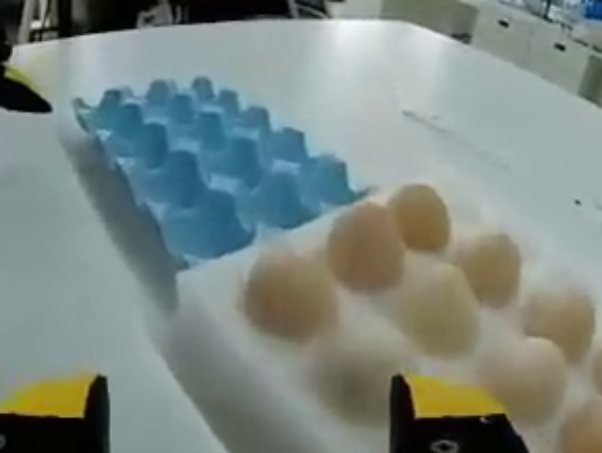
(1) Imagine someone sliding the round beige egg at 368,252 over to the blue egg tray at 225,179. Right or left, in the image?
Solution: left
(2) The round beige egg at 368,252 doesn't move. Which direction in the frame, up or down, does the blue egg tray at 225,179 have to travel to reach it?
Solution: down
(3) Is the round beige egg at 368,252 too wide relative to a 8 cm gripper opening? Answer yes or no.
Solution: No
